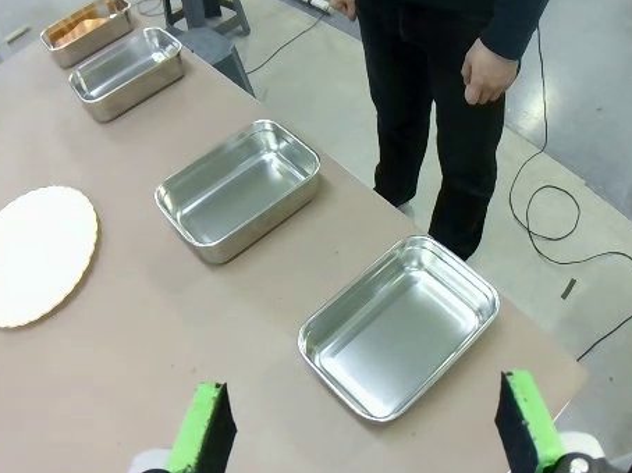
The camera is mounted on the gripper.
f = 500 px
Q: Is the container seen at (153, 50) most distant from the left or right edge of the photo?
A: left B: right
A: B
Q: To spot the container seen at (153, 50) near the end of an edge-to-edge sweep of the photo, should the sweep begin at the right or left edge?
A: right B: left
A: A
